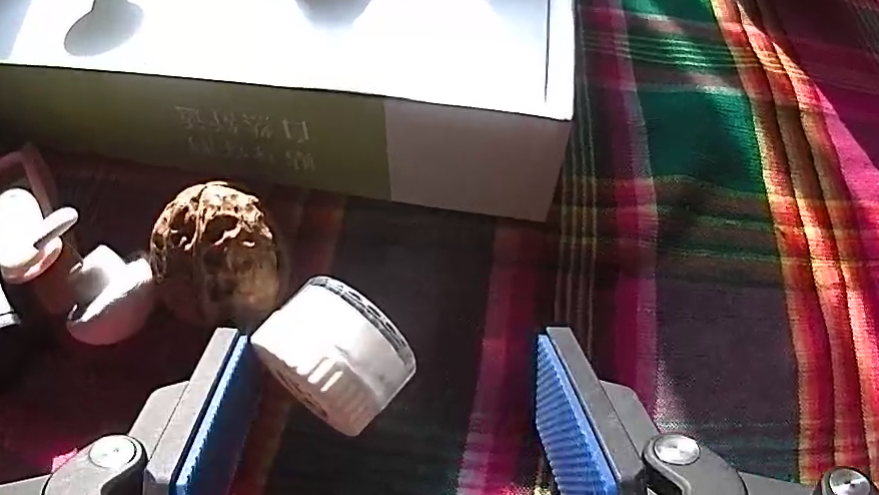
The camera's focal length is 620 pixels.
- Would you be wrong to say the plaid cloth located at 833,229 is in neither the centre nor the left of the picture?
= no
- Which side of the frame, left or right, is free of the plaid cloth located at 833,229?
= left
